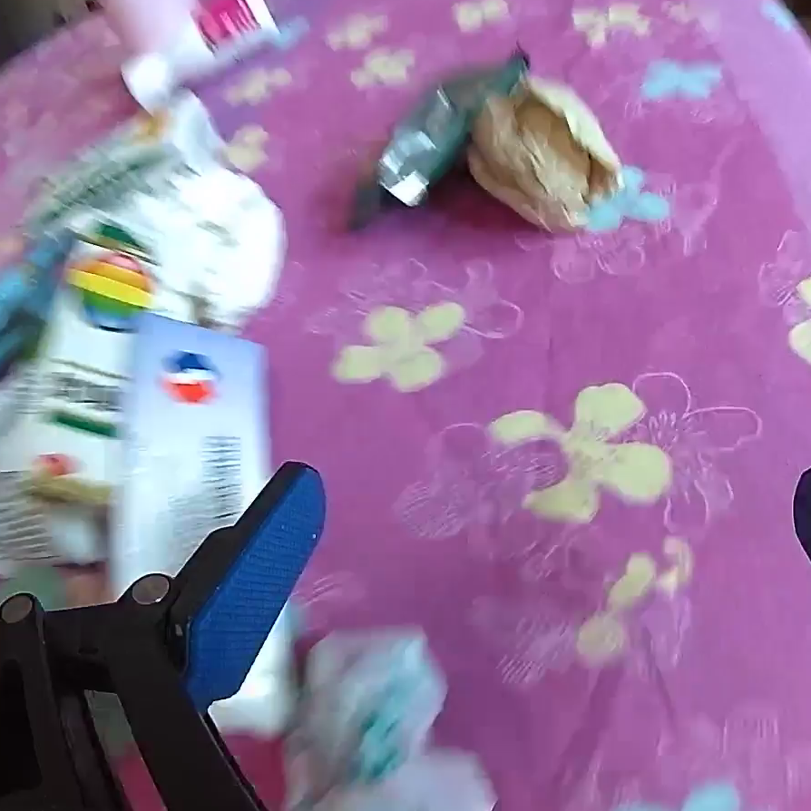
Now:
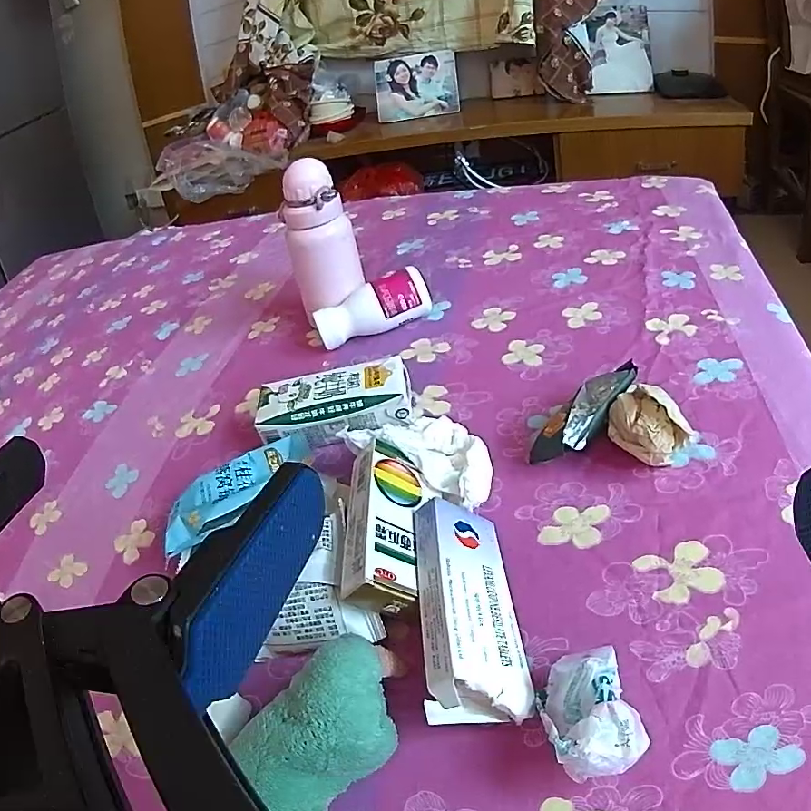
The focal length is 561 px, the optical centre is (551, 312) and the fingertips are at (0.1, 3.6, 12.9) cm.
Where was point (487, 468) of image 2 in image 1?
[274, 246]
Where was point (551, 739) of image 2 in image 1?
[293, 802]
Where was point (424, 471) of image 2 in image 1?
[164, 264]
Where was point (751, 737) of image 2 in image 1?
[688, 807]
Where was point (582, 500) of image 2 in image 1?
[418, 293]
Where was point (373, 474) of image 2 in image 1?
[68, 283]
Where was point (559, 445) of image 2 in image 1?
[379, 192]
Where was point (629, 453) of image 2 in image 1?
[504, 203]
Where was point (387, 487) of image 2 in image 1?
[94, 301]
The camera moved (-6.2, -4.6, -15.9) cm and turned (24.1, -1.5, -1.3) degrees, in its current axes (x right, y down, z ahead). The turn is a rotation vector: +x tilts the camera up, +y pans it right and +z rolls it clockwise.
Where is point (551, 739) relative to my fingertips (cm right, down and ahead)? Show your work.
Match in image 1: (293, 802)
Lens distortion: too large to triangulate
Estimated depth ≈ 19.0 cm
Right of the camera ≈ 0.0 cm
Down from the camera ≈ 18.4 cm
From the fingertips = (right, down, depth) − fingertips = (0.0, 18.4, 19.0) − (0.1, 3.6, 12.9) = (-0.1, 14.8, 6.1) cm
Between the fingers? no
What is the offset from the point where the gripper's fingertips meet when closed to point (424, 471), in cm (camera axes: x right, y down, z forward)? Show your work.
Match in image 1: (164, 264)
Lens distortion: too large to triangulate
Estimated depth ≈ 32.6 cm
Right of the camera ≈ -7.8 cm
Down from the camera ≈ 9.7 cm
From the fingertips = (right, down, depth) − fingertips = (-7.8, 9.7, 32.6) − (0.1, 3.6, 12.9) = (-7.9, 6.1, 19.7) cm
Between the fingers? no
